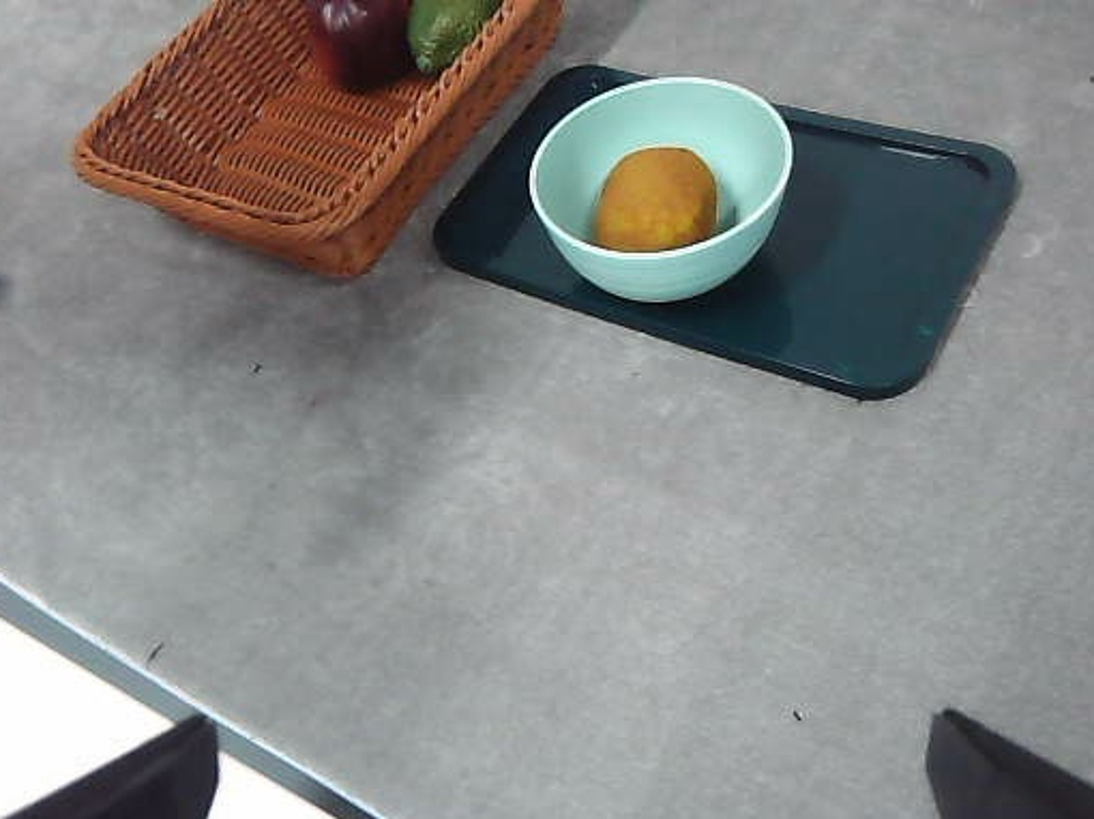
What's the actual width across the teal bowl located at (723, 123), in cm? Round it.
12 cm
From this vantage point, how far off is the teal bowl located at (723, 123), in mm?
472 mm
